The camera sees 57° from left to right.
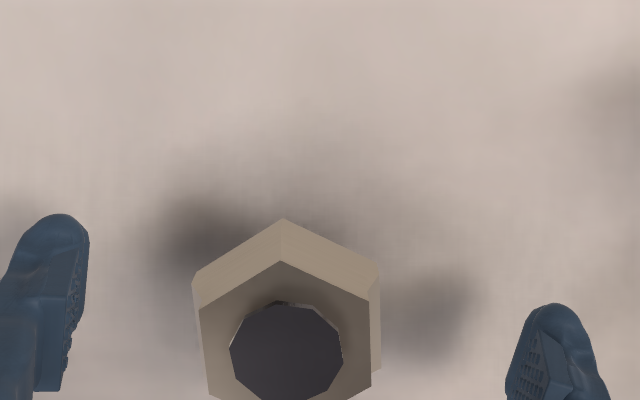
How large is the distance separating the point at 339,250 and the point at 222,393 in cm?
4.7

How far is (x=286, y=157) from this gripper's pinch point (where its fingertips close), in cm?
4.7

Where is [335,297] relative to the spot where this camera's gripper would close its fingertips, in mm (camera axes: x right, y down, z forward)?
(8, -8, -32)

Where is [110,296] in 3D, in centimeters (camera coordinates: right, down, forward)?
(-7.1, 3.3, 20.0)

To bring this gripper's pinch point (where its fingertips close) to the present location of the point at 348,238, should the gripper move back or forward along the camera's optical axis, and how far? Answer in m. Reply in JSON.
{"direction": "forward", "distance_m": 0.021}

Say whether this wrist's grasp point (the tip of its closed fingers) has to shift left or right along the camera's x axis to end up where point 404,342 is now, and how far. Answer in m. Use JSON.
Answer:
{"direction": "right", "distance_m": 0.033}

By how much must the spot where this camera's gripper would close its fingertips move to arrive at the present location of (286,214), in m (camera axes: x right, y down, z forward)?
(-0.007, -0.027, 0.018)

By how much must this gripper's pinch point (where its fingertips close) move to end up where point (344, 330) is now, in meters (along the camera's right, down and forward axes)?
(0.010, 0.001, -0.029)

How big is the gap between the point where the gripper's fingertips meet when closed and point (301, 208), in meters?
0.03

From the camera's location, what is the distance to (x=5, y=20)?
173mm

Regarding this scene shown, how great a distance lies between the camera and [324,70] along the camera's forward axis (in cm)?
17.8

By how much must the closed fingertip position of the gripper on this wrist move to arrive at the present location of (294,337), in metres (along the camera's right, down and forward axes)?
(-0.002, 0.002, -0.032)

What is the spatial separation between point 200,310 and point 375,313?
0.146ft

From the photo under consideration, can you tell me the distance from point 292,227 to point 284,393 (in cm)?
4.1

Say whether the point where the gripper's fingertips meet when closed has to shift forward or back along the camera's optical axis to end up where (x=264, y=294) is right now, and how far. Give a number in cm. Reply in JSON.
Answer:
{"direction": "back", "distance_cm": 3.2}

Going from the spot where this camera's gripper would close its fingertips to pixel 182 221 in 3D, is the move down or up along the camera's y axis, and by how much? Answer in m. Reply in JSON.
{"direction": "up", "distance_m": 0.024}

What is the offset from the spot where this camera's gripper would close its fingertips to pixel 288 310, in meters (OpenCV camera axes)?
(-0.004, -0.005, -0.034)

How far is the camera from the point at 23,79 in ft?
0.58

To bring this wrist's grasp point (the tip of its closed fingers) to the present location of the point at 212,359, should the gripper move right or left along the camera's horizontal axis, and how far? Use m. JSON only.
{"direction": "left", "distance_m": 0.023}

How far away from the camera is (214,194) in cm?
19.0
